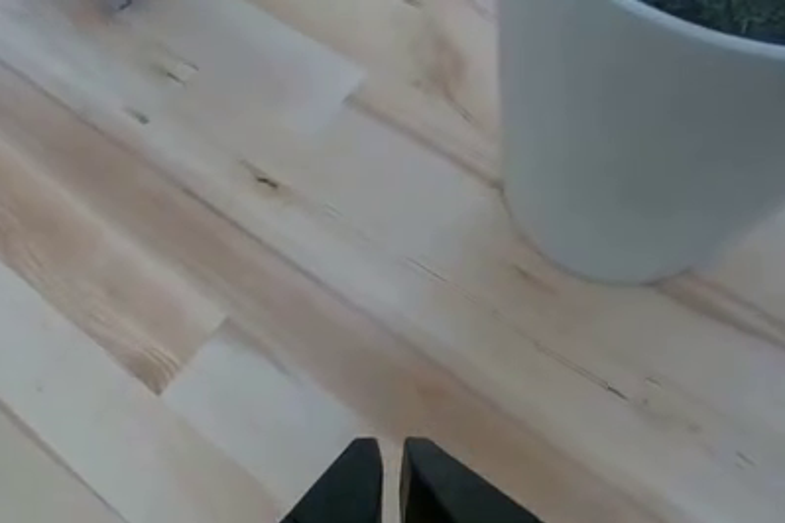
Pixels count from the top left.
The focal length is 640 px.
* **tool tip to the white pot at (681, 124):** 108 mm
